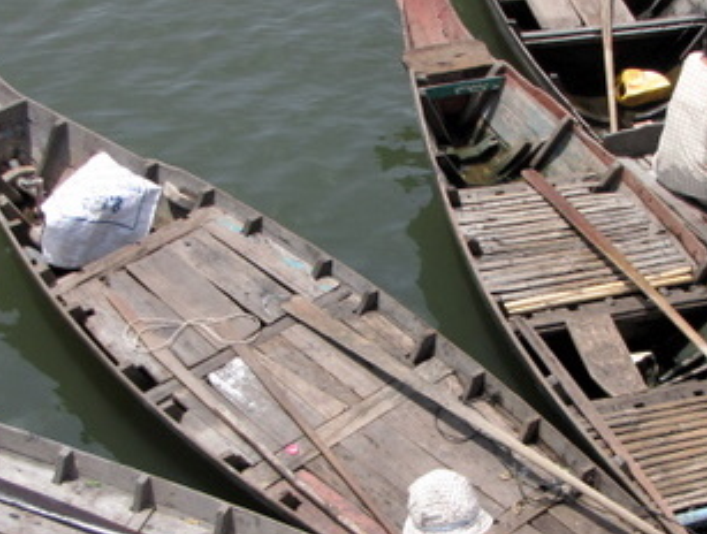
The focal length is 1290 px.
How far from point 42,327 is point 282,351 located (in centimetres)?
281

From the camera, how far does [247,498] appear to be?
8.95 metres

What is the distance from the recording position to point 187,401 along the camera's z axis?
30.5ft

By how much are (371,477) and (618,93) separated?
5035mm

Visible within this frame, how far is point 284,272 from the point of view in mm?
10310

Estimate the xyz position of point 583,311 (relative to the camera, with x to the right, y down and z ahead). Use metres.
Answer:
(1.70, 0.33, 9.42)

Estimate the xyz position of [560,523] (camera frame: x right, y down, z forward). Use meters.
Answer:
(1.30, 1.61, 7.89)

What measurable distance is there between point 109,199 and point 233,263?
1.19 meters

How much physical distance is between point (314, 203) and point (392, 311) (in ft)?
9.46

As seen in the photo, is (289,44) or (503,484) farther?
(289,44)

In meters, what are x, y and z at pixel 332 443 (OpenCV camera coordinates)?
(-0.14, 1.21, 8.75)

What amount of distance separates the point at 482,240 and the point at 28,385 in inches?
156

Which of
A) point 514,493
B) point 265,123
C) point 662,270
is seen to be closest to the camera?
point 514,493

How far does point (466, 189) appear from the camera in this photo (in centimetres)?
1080

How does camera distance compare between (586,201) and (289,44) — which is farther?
(289,44)

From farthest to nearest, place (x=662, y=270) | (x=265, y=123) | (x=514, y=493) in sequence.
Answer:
(x=265, y=123) > (x=662, y=270) > (x=514, y=493)

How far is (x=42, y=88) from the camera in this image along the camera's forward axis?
14.1m

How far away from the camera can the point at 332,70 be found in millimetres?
14135

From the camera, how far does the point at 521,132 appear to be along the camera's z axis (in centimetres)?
1159

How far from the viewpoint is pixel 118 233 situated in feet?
35.6

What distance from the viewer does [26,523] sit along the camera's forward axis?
8.26 meters

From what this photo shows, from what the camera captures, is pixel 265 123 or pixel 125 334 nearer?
pixel 125 334

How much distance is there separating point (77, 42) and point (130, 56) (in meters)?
0.69
